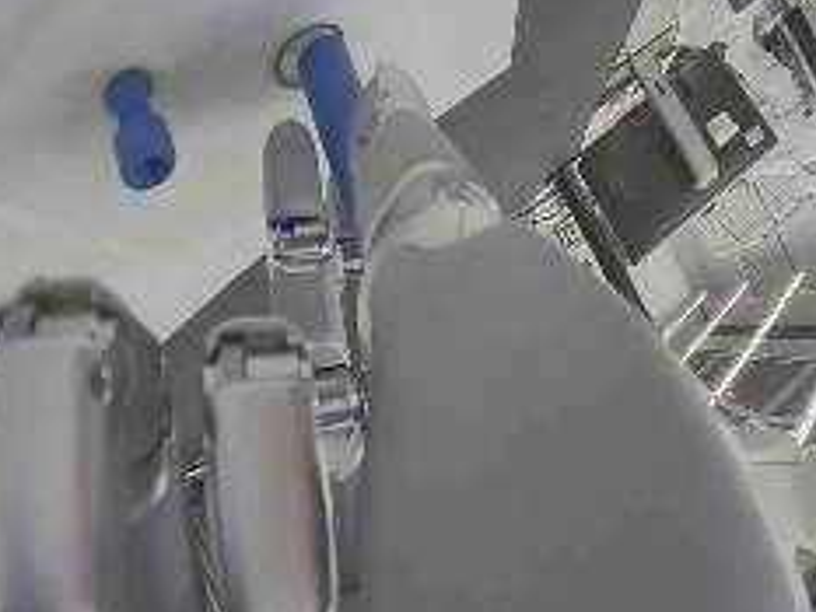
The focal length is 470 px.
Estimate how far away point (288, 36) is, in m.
0.116
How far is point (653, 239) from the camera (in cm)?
124.6
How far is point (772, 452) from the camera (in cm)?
41.1
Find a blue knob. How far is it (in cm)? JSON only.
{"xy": [141, 138], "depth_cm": 8.6}
